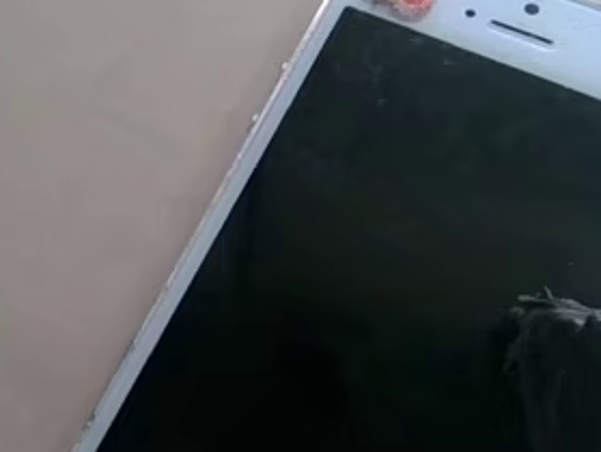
Along the camera's viewing axis, the white smartphone seen at (378,379) is 111 mm out.
The straight-line distance between the white smartphone seen at (378,379) and pixel (231,397) is 19 mm.
The depth of pixel (554,403) is 93 mm.
In the real scene, pixel (233,158) and pixel (554,403) are separated by 62 mm, point to point.
